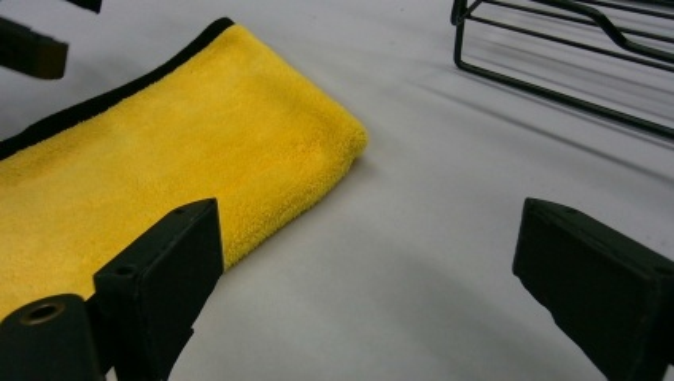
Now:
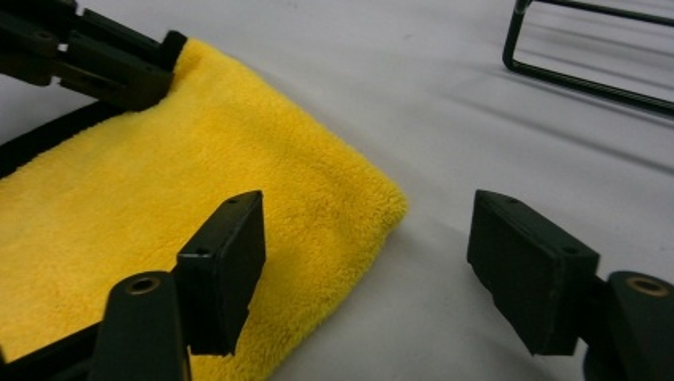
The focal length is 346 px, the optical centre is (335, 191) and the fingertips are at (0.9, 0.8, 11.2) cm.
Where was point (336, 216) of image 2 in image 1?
[323, 144]
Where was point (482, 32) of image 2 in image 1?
[445, 42]
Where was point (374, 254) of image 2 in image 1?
[343, 167]
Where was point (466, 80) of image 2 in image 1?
[428, 73]
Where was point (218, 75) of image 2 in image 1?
[254, 54]
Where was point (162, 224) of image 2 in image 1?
[208, 145]
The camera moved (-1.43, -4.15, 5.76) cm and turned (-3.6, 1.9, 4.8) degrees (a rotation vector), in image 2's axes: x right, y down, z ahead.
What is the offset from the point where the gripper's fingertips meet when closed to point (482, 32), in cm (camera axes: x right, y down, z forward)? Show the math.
Match in image 1: (445, 42)
Lens distortion: small
Corrected for the turn = (445, 42) rotated by (3.6, -1.9, -4.8) degrees = (422, 9)
Shift in x = 422 - 482 = -60 px
Pixels from centre = 422 - 335 = 87 px
Depth = (focal length * move right - pixels from centre * move ahead) / shift = (346 * (-1.43) - 87 * 5.76) / (-60) = (-494.78 - 501.12) / (-60) = -995.9 / (-60) = 16.6 cm
Right of the camera = (x - centre x) * depth / focal length = (482 - 335) * 16.6 / 346 = 7.1 cm
Down from the camera = (y - centre y) * depth / focal length = (32 - 191) * 16.6 / 346 = -7.6 cm
From the fingertips = (right, down, depth) - fingertips = (7.1, -7.6, 16.6) - (0.9, 0.8, 11.2) = (6.2, -8.4, 5.4) cm
Is that point where the fingertips would close? no
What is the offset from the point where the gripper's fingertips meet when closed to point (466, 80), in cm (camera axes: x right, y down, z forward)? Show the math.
Match in image 1: (428, 73)
Lens distortion: small
Corrected for the turn = (428, 73) rotated by (3.6, -1.9, -4.8) degrees = (407, 42)
Shift in x = 407 - 466 = -59 px
Pixels from centre = 407 - 335 = 72 px
Depth = (focal length * move right - pixels from centre * move ahead) / shift = (346 * (-1.43) - 72 * 5.76) / (-59) = (-494.78 - 414.72) / (-59) = -909.5 / (-59) = 15.4 cm
Right of the camera = (x - centre x) * depth / focal length = (466 - 335) * 15.4 / 346 = 5.8 cm
Down from the camera = (y - centre y) * depth / focal length = (80 - 191) * 15.4 / 346 = -4.9 cm
From the fingertips = (right, down, depth) - fingertips = (5.8, -4.9, 15.4) - (0.9, 0.8, 11.2) = (4.9, -5.7, 4.2) cm
Is that point where the fingertips would close? no
